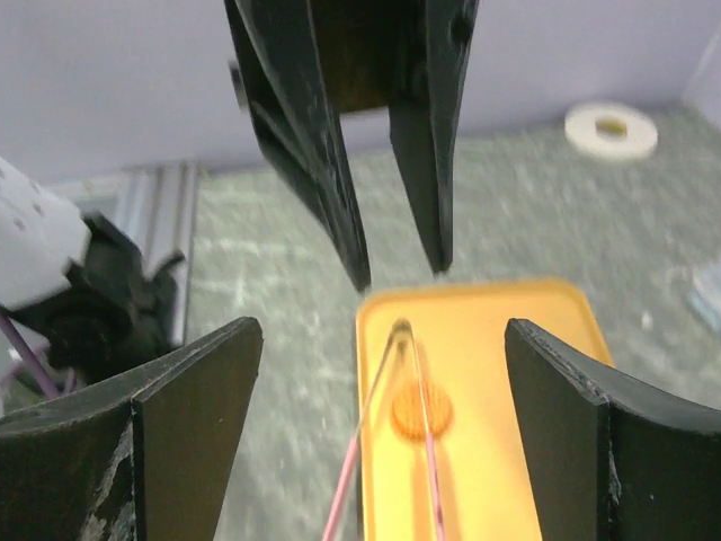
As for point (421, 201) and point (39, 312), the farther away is point (39, 312).
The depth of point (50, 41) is 20.6 in.
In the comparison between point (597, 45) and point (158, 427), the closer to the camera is point (158, 427).
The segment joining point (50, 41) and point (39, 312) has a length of 13.3 in.
